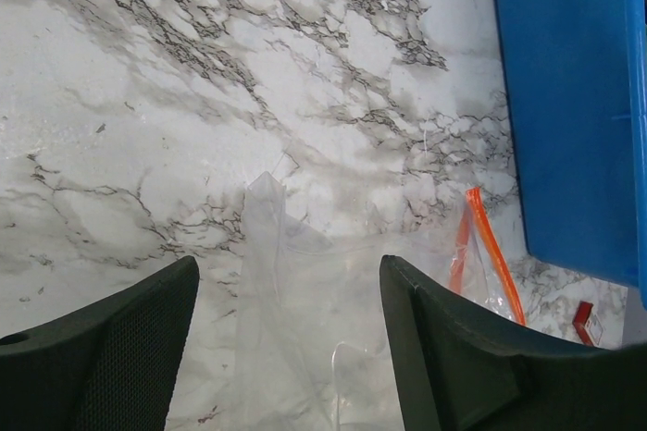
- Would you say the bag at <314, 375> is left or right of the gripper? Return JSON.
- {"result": "right"}
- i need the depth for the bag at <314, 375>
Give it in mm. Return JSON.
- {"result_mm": 306}
